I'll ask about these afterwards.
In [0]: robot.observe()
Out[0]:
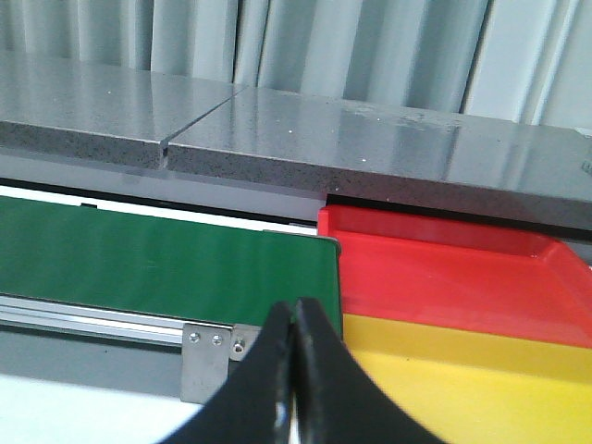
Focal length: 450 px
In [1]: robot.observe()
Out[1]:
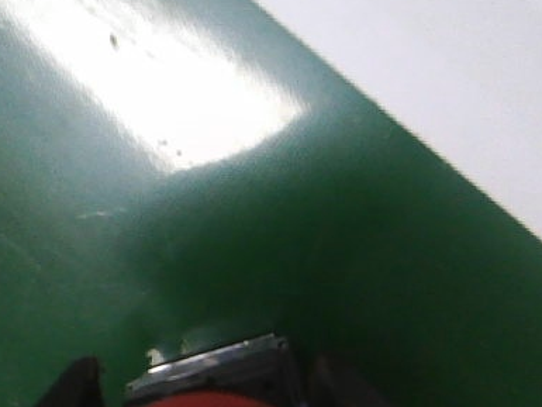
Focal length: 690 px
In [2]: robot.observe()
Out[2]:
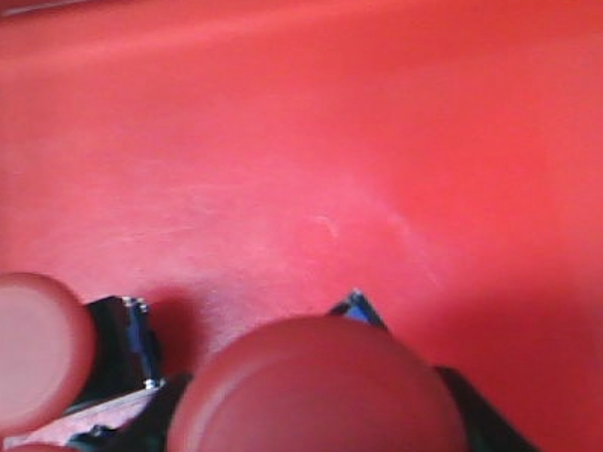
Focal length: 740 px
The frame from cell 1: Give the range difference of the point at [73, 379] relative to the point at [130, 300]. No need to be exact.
about -6 centimeters
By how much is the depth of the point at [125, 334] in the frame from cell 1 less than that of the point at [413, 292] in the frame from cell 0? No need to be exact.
34 centimeters
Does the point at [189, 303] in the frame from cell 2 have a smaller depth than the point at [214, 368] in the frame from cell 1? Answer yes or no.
no
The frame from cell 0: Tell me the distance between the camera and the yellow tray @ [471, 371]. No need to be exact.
about 39 centimeters
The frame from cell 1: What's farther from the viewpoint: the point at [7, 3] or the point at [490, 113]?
the point at [490, 113]
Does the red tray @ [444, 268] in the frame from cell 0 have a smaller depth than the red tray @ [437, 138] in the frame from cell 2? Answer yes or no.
no
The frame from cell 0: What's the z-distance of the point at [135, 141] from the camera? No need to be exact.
about 60 centimeters
